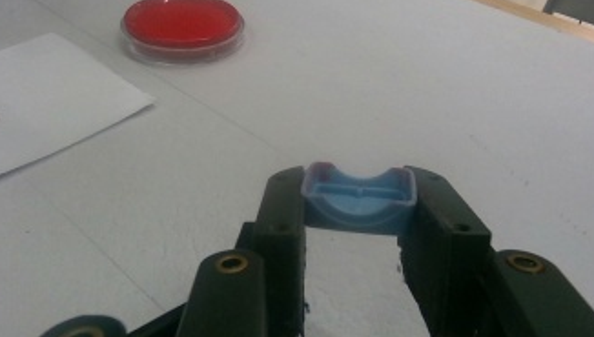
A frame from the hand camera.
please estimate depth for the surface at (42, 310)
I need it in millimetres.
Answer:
approx. 138mm
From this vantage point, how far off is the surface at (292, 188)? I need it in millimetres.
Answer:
approx. 82mm
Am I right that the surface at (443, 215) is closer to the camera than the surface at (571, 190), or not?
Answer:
yes
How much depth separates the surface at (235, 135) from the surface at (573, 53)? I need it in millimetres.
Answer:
approx. 102mm
